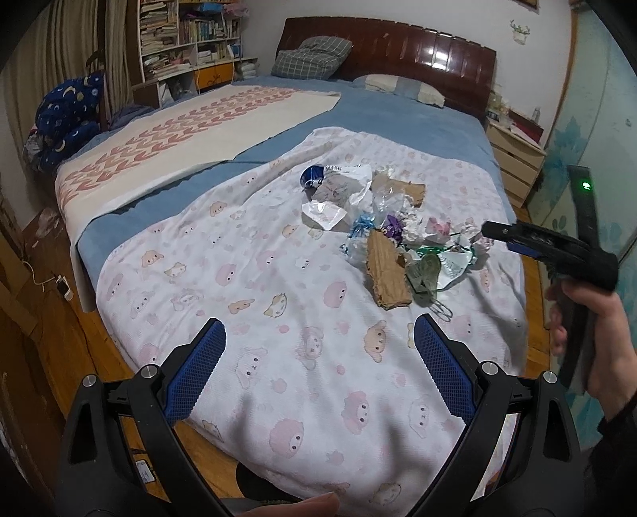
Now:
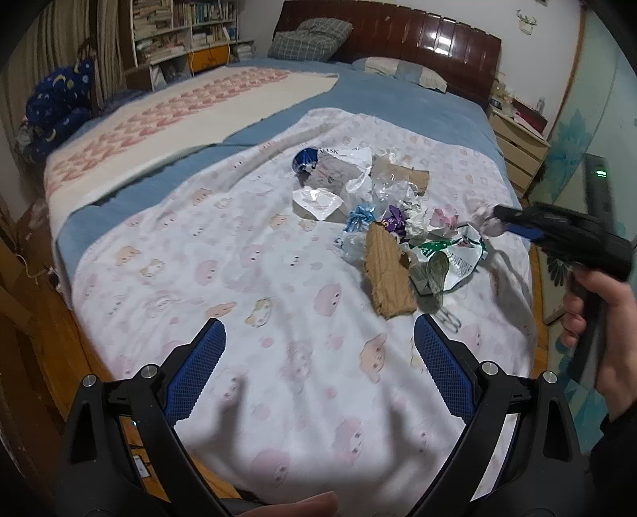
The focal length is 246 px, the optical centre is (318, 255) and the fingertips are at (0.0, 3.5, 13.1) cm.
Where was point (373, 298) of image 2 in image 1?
[374, 291]
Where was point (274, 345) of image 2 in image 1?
[289, 331]
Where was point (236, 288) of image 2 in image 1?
[254, 287]
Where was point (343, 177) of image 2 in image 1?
[346, 191]
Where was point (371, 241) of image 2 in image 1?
[371, 244]
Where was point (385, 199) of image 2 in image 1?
[384, 210]
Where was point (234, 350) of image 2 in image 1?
[253, 336]
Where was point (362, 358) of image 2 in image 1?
[366, 341]
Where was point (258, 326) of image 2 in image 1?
[275, 317]
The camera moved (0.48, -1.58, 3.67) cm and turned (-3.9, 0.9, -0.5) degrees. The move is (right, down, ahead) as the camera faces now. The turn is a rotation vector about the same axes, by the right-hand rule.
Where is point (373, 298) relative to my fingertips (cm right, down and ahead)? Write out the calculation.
In image 1: (374, 291)
Lens distortion: small
Corrected for the turn = (374, 291) rotated by (3.9, -0.9, 0.5) degrees = (369, 274)
Shift in y = 274 − 298 = -24 px
Pixels from centre = 274 − 255 = 19 px
Depth = (focal length × move down − pixels from centre × move ahead) / shift = (246 × (-1.58) − 19 × 3.67) / (-24) = (-388.68 − 69.73) / (-24) = -458.41 / (-24) = 19.1 cm
Right of the camera ≈ 4.4 cm
Down from the camera ≈ 3.5 cm
Offset = (right, down, depth) − fingertips = (4.4, 3.5, 19.1) − (0.0, 3.5, 13.1) = (4.4, 0.0, 6.0) cm
Would closing now pinch that exact spot? no
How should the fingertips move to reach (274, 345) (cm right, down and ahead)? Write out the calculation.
In image 1: (289, 331)
Lens distortion: too large to triangulate
Estimated depth ≈ 17.3 cm
Right of the camera ≈ -3.3 cm
Down from the camera ≈ 6.8 cm
Offset = (right, down, depth) − fingertips = (-3.3, 6.8, 17.3) − (0.0, 3.5, 13.1) = (-3.3, 3.3, 4.2) cm
Would closing now pinch that exact spot? no
